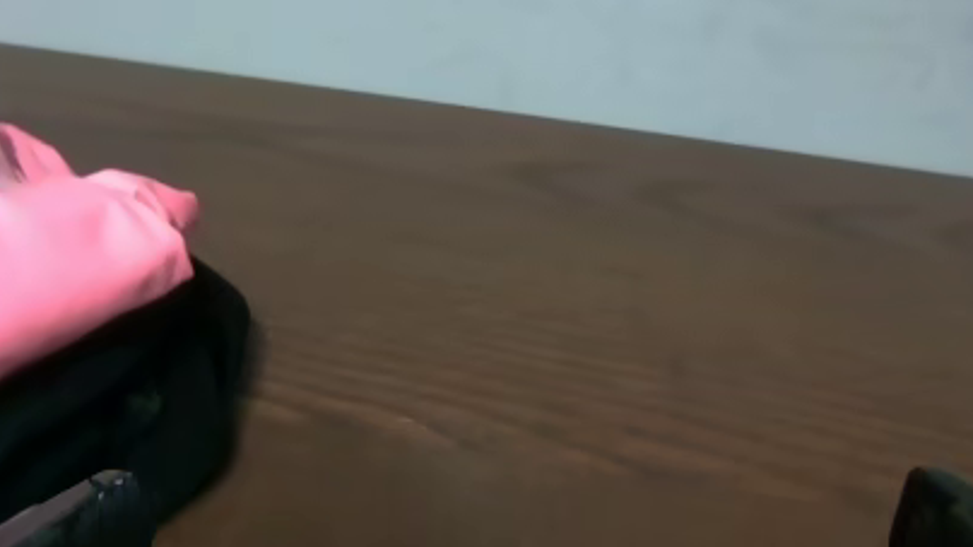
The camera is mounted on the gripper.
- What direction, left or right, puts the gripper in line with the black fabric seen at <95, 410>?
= left
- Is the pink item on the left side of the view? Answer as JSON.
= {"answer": "yes"}
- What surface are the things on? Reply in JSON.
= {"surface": "brown wood-grain surface"}
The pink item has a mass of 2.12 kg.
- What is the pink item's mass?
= The pink item's mass is 2.12 kg.
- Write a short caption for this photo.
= Pink and black items sit at the left of a brown wood-grain surface.
